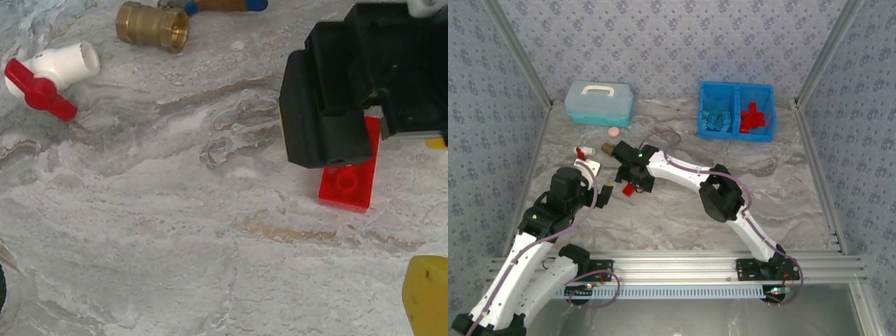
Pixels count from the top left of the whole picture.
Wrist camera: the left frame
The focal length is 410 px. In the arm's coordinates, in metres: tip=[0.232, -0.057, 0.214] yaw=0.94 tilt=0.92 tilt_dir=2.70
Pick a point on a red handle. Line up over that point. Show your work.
Red handle: at (41, 92)
Spot straight below the gripper: (271, 306)
Gap right in the image ≈ -0.169 m
Gap up in the image ≈ 0.159 m
Image right, in the arm's axes = (cos(yaw), sin(yaw)) = (cos(0.94), sin(0.94)) = (0.590, 0.808)
Image up, in the arm's axes = (-sin(yaw), cos(yaw)) = (-0.808, 0.590)
Move = gap right × image right + gap up × image up = -0.169 × (0.590, 0.808) + 0.159 × (-0.808, 0.590) = (-0.228, -0.043) m
New position = tip + move = (0.232, -0.057) + (-0.228, -0.043) = (0.004, -0.100) m
Length of the move = √((-0.228)² + (-0.043)²) = 0.232 m
Lined up already (within 0.02 m)? 0.232 ≥ 0.02, so no
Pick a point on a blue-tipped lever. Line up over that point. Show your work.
Blue-tipped lever: at (222, 1)
Spot straight below the gripper: (271, 306)
Gap right in the image ≈ -0.023 m
Gap up in the image ≈ 0.248 m
Image right, in the arm's axes = (cos(yaw), sin(yaw)) = (cos(0.94), sin(0.94)) = (0.590, 0.808)
Image up, in the arm's axes = (-sin(yaw), cos(yaw)) = (-0.808, 0.590)
Move = gap right × image right + gap up × image up = -0.023 × (0.590, 0.808) + 0.248 × (-0.808, 0.590) = (-0.214, 0.128) m
New position = tip + move = (0.232, -0.057) + (-0.214, 0.128) = (0.018, 0.071) m
Length of the move = √((-0.214)² + 0.128²) = 0.249 m
Lined up already (within 0.02 m)? 0.249 ≥ 0.02, so no
